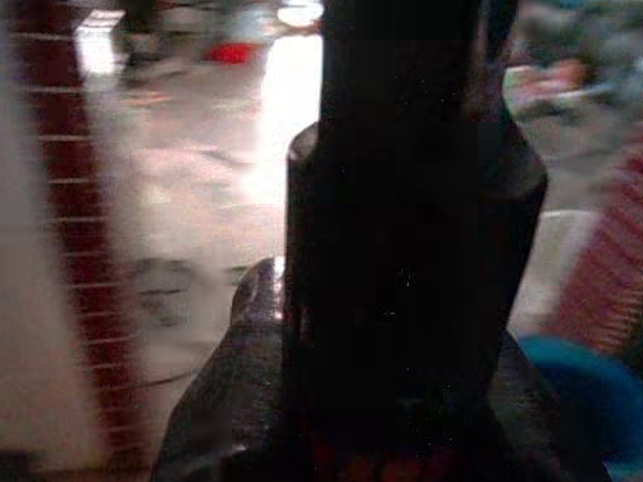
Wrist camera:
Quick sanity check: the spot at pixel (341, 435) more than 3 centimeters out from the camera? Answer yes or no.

yes

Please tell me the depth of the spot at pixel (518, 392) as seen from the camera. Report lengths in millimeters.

61 millimeters

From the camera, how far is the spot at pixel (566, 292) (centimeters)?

108.6 centimeters

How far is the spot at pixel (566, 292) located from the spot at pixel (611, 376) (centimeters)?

23.2 centimeters

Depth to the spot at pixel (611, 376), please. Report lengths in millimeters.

890 millimeters

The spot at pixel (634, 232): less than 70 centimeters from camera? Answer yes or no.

no

